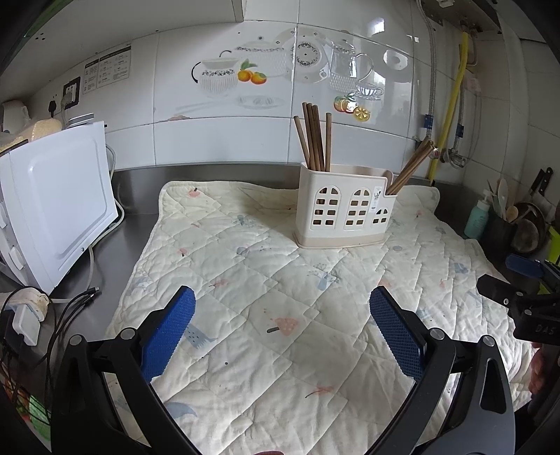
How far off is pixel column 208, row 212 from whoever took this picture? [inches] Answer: The depth is 18.6in.
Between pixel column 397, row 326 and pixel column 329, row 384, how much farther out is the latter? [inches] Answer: 3.8in more distance.
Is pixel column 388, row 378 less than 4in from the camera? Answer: no
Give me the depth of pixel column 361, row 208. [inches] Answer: I'd say 14.4in.
